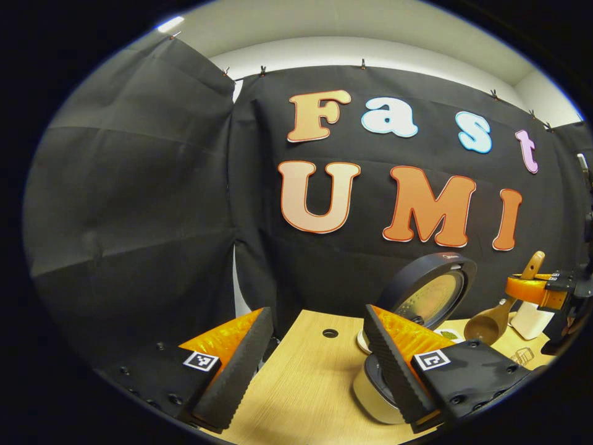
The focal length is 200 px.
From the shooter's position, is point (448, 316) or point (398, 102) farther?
point (398, 102)

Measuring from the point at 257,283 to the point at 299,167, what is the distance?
67.7 cm

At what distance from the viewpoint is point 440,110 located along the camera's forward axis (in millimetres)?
542

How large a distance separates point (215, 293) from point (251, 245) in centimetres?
32.1

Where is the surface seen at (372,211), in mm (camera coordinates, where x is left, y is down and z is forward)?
(-274, -48, 679)

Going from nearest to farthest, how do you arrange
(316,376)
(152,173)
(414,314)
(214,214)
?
1. (414,314)
2. (316,376)
3. (152,173)
4. (214,214)

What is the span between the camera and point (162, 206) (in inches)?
21.89

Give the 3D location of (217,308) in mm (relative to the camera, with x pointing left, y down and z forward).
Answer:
(384, 457, 803)

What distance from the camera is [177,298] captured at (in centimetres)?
58.6

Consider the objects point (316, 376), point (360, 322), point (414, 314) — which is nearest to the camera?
point (414, 314)

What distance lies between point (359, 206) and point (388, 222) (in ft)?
0.417

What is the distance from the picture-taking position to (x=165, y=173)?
0.557m

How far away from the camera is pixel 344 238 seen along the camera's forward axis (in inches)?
28.92

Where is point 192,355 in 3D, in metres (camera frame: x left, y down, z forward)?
(0.055, 0.074, 0.067)

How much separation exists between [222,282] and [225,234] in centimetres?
25.9

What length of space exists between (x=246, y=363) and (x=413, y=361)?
8.6cm

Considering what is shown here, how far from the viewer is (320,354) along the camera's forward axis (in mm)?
477

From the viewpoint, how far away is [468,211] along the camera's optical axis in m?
0.543

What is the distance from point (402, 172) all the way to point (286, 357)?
0.802m

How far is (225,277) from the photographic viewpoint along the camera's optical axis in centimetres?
88.1

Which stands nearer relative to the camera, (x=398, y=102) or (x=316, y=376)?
(x=316, y=376)

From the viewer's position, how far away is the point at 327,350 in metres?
0.496

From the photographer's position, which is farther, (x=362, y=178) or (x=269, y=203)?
(x=269, y=203)
